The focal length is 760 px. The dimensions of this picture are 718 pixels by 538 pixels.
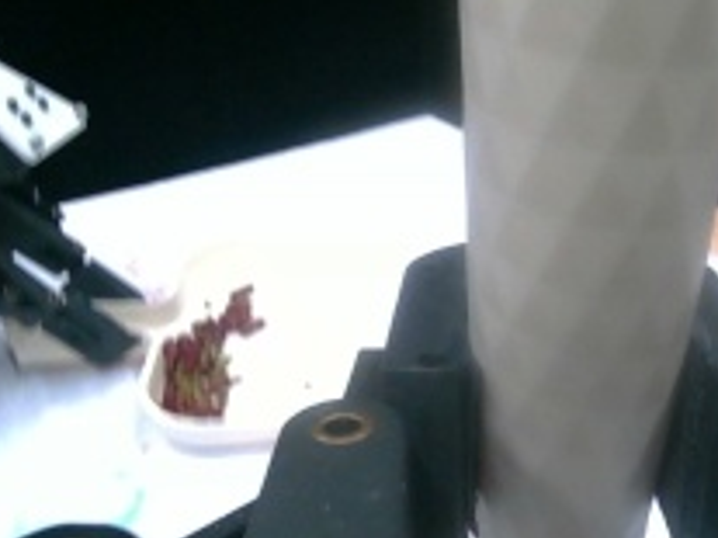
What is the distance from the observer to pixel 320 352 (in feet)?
1.330

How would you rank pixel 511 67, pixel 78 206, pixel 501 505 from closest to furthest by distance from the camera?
pixel 511 67, pixel 501 505, pixel 78 206

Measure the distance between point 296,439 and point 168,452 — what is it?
29.8cm

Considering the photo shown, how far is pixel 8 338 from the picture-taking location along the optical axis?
40.5cm

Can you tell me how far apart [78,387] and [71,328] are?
3.6cm

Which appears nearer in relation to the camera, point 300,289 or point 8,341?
point 8,341

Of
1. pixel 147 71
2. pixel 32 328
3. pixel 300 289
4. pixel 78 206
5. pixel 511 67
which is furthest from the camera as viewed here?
pixel 147 71

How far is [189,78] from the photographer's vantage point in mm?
907

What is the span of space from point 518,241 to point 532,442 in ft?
0.079

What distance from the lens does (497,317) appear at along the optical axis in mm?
75

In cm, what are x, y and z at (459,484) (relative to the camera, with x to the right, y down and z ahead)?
(1.1, 2.3, 8.1)

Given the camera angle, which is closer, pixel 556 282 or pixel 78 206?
pixel 556 282

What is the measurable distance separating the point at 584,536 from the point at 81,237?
496 millimetres

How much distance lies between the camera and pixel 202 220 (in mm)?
548

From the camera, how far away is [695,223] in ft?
0.214

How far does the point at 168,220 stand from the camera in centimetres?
55.1

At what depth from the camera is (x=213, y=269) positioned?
1.589 feet

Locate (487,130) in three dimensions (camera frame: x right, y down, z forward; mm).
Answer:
(11, -12, 66)

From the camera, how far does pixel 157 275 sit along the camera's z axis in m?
0.489

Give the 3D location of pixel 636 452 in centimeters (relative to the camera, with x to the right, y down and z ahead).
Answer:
(3.1, 2.0, 7.9)

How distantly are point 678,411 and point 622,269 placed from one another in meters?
0.024

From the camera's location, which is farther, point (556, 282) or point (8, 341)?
point (8, 341)

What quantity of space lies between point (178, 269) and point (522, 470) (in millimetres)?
418
